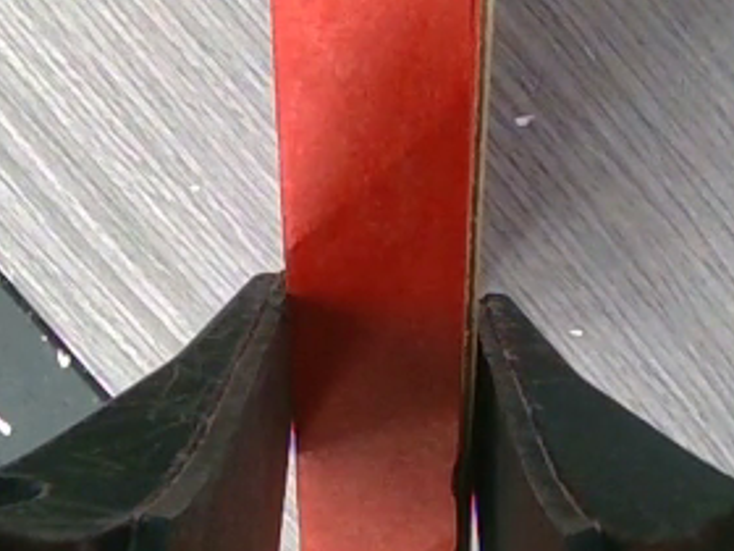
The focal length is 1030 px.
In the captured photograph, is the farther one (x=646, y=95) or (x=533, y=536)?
(x=646, y=95)

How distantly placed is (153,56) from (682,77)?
0.379 feet

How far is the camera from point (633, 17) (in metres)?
0.20

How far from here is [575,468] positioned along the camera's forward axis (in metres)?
0.08

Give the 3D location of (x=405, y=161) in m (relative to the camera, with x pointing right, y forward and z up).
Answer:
(0.005, 0.121, 0.014)

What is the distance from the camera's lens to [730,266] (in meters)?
0.21

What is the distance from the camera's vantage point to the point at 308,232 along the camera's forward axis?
0.13 metres

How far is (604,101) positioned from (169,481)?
153mm

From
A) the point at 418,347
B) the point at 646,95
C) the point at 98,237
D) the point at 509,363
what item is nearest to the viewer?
the point at 509,363

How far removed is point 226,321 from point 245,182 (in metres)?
0.11

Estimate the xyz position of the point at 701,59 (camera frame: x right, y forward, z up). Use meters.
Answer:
(0.067, 0.200, 0.043)

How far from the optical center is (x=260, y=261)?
0.794 ft

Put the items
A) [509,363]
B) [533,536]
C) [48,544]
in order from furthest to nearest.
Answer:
[509,363]
[533,536]
[48,544]

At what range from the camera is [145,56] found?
0.23 m

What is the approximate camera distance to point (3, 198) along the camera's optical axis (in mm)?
253

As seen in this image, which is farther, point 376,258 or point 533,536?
point 376,258

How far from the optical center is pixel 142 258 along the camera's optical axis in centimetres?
25.0

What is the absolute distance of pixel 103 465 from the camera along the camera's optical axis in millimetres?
82

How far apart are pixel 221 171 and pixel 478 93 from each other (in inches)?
5.00

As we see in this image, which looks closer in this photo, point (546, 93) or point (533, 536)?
point (533, 536)

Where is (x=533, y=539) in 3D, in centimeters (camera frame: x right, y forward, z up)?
(1.1, 7.0, -1.7)

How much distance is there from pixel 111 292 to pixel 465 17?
0.540 feet
